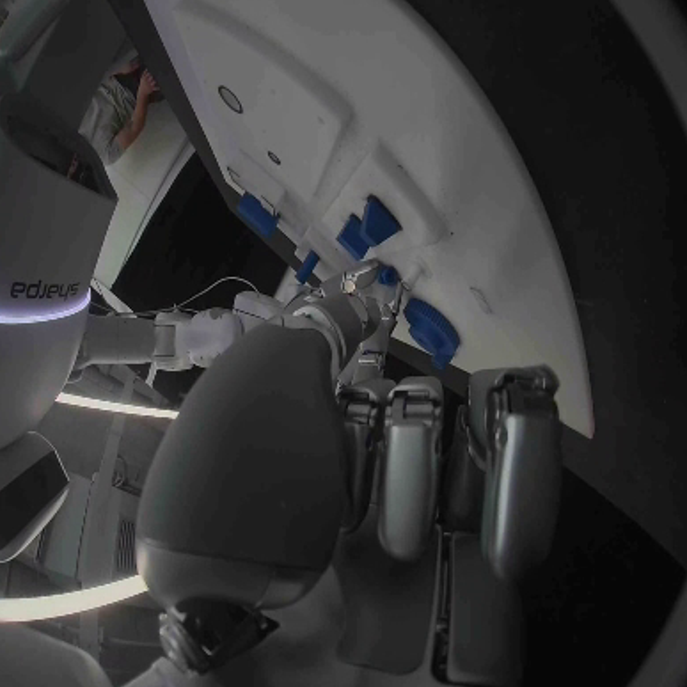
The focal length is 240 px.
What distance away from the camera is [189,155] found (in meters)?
1.179

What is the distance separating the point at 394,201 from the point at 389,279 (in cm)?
9.1

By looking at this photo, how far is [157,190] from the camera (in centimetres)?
111.8

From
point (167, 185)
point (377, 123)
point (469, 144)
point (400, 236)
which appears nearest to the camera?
point (469, 144)

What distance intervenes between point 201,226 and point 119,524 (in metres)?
2.227

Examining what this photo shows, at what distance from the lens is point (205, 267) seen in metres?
1.332

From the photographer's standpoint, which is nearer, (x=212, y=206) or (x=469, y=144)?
(x=469, y=144)

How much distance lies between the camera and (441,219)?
0.387ft

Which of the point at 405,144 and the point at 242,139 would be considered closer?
the point at 405,144

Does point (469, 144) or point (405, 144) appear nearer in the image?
point (469, 144)

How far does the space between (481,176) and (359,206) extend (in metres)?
0.084

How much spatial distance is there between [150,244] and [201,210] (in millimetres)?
376

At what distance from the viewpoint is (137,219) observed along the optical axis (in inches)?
42.67

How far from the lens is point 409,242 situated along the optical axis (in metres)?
0.141

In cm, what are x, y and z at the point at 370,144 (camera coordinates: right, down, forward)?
(1.5, -8.2, 10.8)

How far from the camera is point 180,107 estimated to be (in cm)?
20.6

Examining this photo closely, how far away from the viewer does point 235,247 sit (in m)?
1.369

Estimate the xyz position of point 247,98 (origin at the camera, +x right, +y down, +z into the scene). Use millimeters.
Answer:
(-55, -123, 112)

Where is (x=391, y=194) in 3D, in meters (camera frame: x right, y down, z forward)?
(0.026, -0.062, 0.115)

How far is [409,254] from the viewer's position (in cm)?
17.3

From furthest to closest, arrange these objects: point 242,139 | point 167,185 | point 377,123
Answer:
point 167,185 > point 242,139 > point 377,123

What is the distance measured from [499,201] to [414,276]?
91 millimetres

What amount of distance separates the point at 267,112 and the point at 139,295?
1.628 m
